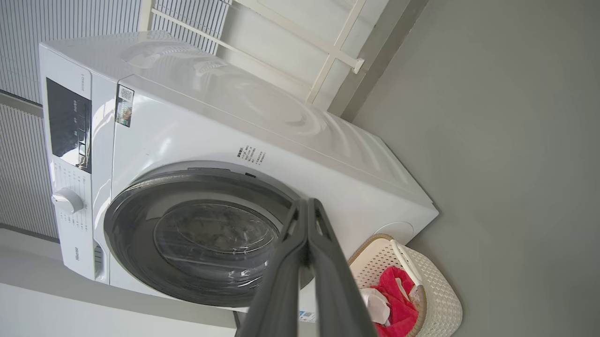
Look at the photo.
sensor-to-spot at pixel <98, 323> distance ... 1258 millimetres.
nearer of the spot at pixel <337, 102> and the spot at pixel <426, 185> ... The spot at pixel <426, 185>.
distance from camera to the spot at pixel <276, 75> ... 1241 millimetres.
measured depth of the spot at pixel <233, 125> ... 410 millimetres.
